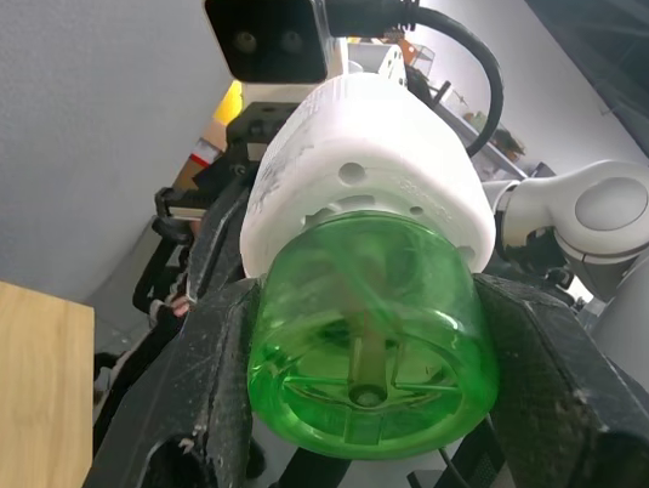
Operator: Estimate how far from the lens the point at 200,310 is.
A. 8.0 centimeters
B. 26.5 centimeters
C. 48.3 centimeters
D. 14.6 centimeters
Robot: A
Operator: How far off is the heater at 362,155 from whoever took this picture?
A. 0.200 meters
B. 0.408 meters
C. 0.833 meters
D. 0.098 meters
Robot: D
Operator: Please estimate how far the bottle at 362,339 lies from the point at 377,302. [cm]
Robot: 0.8 centimeters
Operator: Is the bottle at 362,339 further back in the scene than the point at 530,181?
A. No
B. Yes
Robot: A
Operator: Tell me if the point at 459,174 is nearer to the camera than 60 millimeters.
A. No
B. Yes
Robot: A
